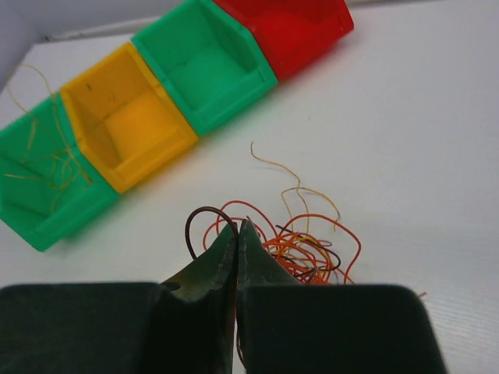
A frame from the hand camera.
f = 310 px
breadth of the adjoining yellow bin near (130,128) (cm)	12
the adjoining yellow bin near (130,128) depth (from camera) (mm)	457
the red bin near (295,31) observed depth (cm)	44
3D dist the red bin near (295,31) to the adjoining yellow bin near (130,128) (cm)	28
